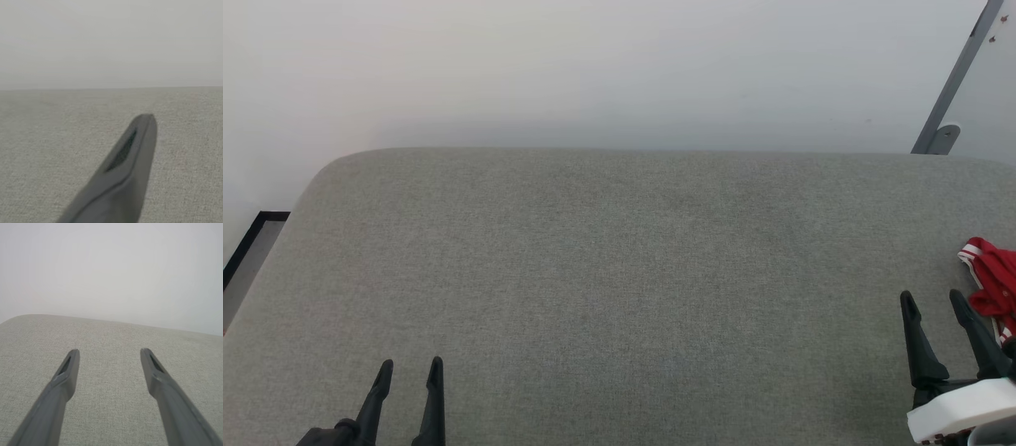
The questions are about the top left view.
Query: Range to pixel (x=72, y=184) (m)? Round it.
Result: 0.36m
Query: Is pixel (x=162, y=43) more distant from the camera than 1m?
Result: no
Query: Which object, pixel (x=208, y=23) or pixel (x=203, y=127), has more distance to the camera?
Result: pixel (x=208, y=23)
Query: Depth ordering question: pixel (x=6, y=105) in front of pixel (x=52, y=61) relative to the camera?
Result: yes
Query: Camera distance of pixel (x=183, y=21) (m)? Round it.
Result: 0.60m
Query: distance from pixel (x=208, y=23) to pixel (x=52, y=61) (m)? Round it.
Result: 0.31m
